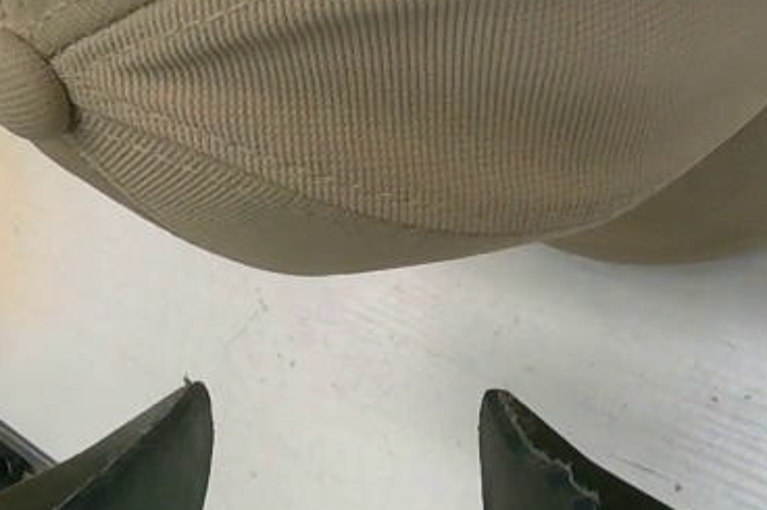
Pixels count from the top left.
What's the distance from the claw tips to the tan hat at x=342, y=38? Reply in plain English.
Close to 0.074 meters.
